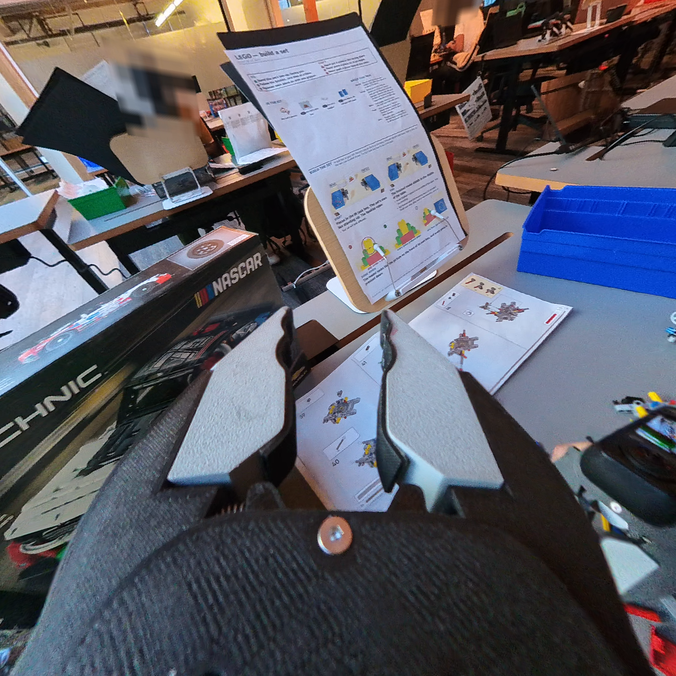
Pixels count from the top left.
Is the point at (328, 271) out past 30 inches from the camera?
yes
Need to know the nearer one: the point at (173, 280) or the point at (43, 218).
The point at (173, 280), I think.
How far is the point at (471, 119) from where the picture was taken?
Close to 113.4 inches.
